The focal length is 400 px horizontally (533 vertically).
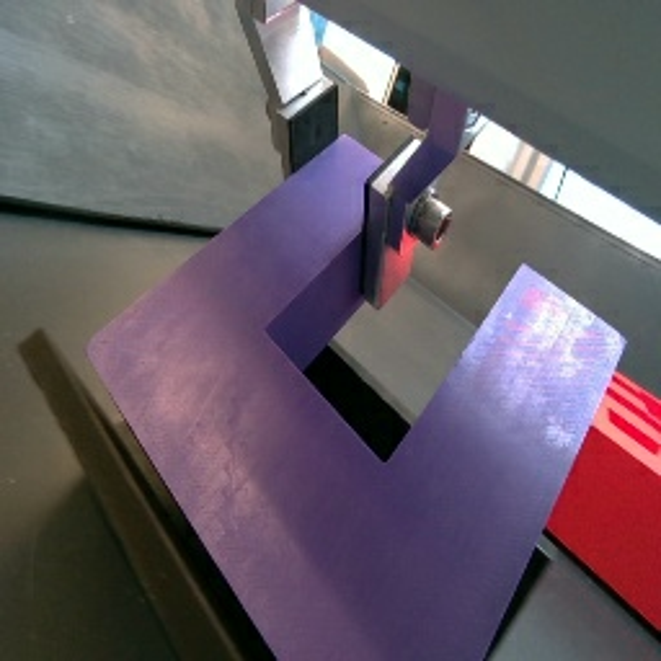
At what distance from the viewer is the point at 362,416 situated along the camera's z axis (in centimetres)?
13.6

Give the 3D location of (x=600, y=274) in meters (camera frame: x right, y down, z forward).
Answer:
(0.321, -0.048, 0.462)

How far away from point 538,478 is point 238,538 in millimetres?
64

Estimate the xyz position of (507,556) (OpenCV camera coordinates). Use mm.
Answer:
(37, 34, 79)

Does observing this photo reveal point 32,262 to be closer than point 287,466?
No

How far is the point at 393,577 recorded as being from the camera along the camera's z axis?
0.077m

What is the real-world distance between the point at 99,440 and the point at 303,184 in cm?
8.3

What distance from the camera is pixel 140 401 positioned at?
9.6cm

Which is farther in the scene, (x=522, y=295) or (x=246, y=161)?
(x=246, y=161)

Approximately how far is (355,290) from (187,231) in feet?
0.706

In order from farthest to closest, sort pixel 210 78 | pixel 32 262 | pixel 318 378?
pixel 210 78 → pixel 32 262 → pixel 318 378

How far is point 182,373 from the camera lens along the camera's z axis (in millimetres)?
99

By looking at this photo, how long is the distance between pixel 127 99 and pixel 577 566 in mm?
357

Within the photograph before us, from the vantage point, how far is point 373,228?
119 mm

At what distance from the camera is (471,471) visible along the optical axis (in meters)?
0.087

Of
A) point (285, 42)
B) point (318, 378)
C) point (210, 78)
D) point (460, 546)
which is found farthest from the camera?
point (210, 78)

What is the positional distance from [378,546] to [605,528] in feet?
0.613

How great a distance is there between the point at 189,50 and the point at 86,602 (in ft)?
1.134

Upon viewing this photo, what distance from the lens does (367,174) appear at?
0.437 feet

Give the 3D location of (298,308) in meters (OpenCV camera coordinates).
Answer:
(-0.007, -0.005, 0.114)

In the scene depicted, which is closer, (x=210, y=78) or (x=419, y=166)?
(x=419, y=166)

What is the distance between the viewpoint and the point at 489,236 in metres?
0.519

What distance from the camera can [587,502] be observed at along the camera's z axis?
0.680 ft
